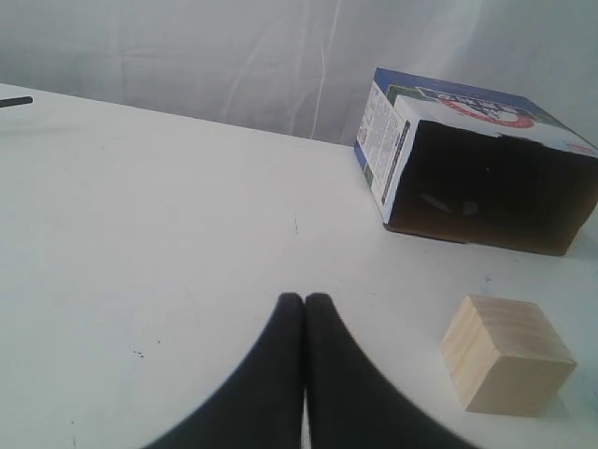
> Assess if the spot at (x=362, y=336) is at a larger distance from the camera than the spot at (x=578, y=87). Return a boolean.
false
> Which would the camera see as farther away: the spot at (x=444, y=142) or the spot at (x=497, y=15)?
the spot at (x=497, y=15)
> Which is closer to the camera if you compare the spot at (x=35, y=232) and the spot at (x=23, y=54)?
the spot at (x=35, y=232)
